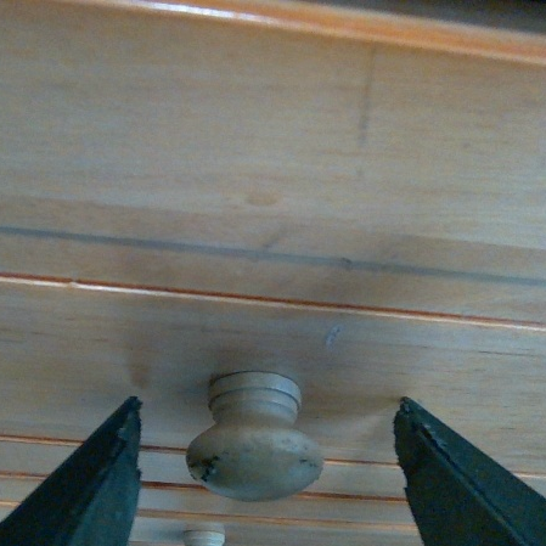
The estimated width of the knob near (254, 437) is 0.019 metres.
